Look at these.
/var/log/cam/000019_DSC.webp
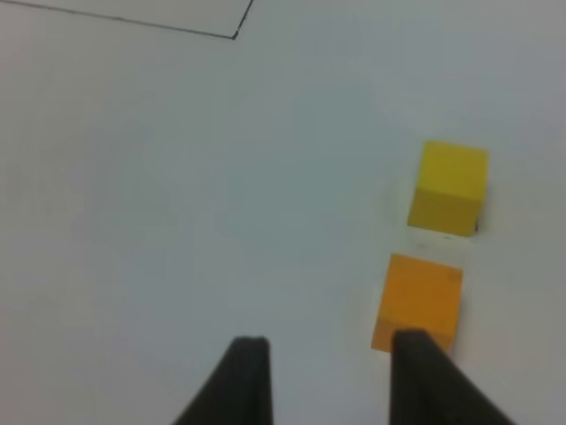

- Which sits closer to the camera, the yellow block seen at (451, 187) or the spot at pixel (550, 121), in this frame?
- the yellow block seen at (451, 187)
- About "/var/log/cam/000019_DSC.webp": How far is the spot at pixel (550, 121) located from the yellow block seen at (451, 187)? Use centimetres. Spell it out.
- fourteen centimetres
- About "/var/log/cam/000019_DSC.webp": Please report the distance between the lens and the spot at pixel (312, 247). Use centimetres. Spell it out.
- forty-two centimetres
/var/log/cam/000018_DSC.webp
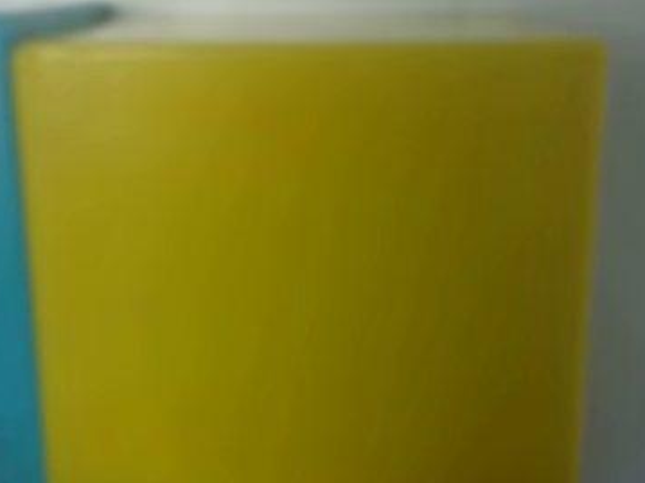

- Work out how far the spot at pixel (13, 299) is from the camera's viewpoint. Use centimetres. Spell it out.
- eight centimetres
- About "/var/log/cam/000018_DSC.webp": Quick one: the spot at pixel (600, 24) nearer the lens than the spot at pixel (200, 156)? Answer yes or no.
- no
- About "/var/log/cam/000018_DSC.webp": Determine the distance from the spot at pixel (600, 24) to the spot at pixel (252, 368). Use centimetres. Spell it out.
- six centimetres
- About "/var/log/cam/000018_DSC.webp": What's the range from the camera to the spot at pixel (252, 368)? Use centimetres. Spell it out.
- eight centimetres
